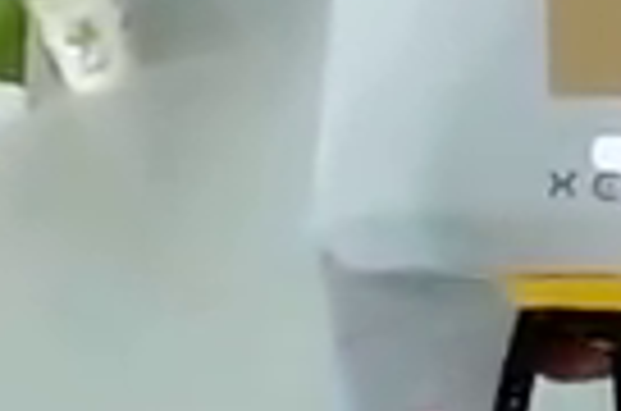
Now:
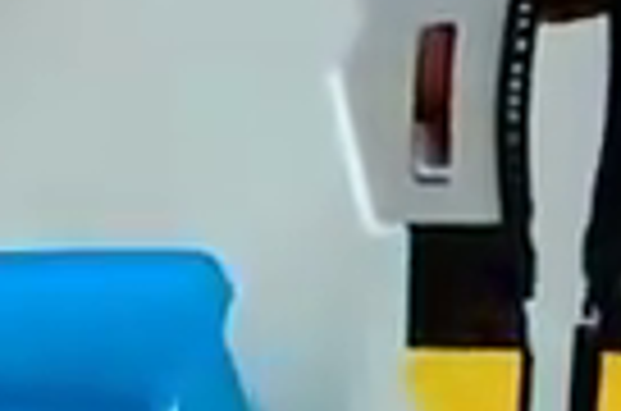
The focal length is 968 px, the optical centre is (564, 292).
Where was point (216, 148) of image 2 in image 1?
hidden
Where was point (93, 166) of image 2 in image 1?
[326, 404]
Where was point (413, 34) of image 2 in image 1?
moved
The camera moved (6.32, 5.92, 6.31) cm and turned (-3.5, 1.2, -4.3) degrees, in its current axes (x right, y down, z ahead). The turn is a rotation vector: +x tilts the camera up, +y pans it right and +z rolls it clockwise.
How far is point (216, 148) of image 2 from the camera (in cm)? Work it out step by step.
Same point in image 1: hidden, so can't triangulate
Depth by eye: about 32.0 cm
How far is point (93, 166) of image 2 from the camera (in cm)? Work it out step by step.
Same point in image 1: (326, 404)
Lens distortion: too large to triangulate
Depth by eye: about 31.5 cm
